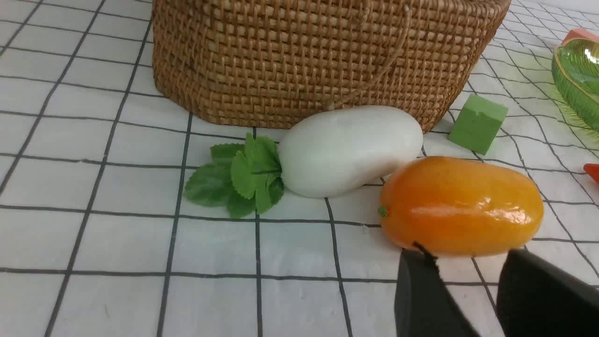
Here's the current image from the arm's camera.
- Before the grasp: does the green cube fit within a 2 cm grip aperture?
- Nope
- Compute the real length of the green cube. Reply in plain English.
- The estimate for the length of the green cube is 4.7 cm.
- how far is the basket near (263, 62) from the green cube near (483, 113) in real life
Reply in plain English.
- The green cube near (483, 113) and the basket near (263, 62) sit about 19.4 cm from each other.
